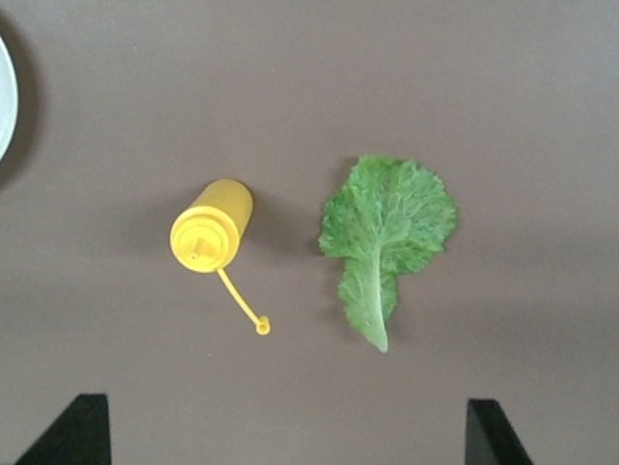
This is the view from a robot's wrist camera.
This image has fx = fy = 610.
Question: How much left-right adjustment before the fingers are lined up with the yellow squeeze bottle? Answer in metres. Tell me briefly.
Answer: 0.071 m left, roughly.

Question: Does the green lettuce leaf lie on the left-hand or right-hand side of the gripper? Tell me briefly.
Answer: Right.

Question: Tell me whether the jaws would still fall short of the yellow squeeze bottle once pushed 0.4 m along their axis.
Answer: no

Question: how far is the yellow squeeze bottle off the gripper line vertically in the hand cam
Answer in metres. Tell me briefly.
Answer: About 0.003 m up.

